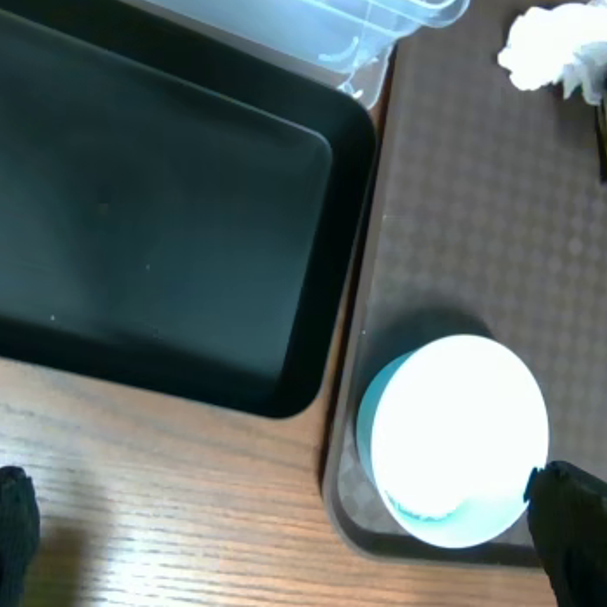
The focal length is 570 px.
Is the black tray near (56, 190) beyond a 100 mm straight-line reach from the fingertips of the gripper? -> Yes
Does the claw lie to the right of the white tissue here? -> No
With the white tissue as the reference, is the brown serving tray near (536, 260) down or up on screen? -> down
If the brown serving tray near (536, 260) stays put, which way does the black tray near (56, 190) go to reach it, right or left? -> right
